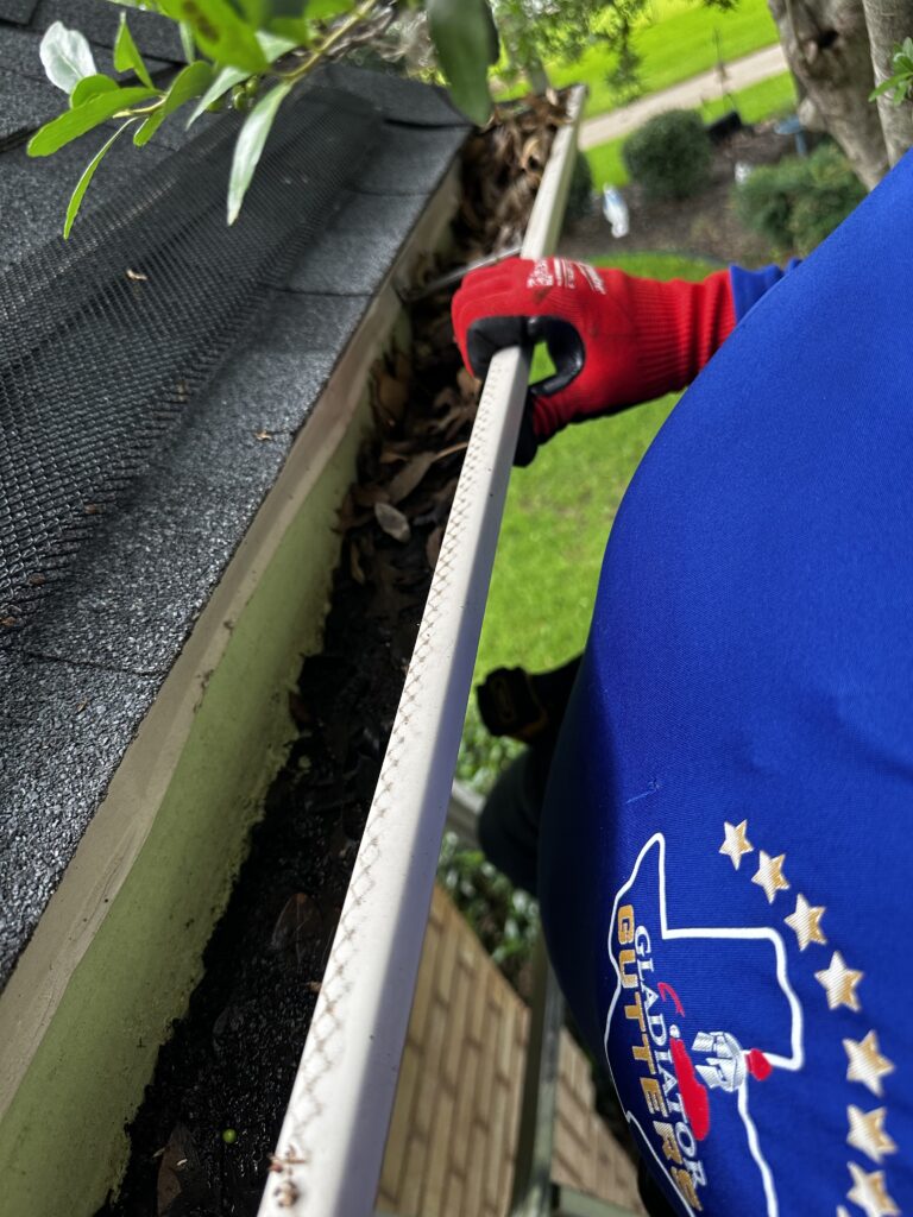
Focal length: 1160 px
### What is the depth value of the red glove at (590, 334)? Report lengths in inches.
33.2 in

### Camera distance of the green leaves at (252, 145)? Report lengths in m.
0.536 m

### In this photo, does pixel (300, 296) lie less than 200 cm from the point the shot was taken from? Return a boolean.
true

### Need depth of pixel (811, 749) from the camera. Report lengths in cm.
61.2 cm

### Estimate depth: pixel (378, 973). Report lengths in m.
0.571 m

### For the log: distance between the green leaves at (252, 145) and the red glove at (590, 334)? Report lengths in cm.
36.3 cm

